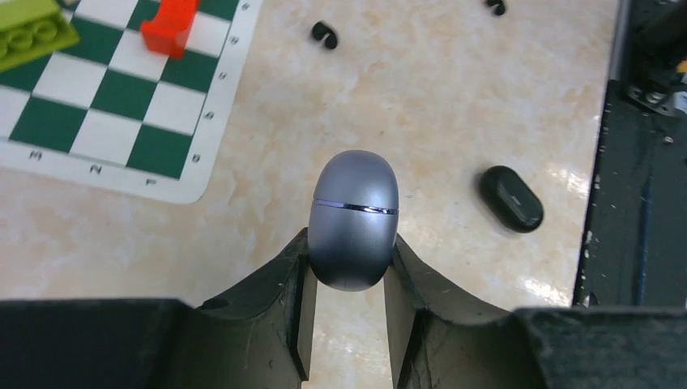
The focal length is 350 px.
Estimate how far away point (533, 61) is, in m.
0.389
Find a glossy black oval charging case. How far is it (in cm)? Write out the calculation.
Position in the image: (511, 200)
Edges: (486, 171), (535, 228)
Size in the image = √((535 - 486)² + (228 - 171)²) = 75 px
Real size ≈ 6.5 cm
Distance from the camera = focal length × real size / size in the image = 350 × 6.5 / 75 = 30.3 cm
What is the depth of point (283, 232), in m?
0.266
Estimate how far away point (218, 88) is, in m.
0.283
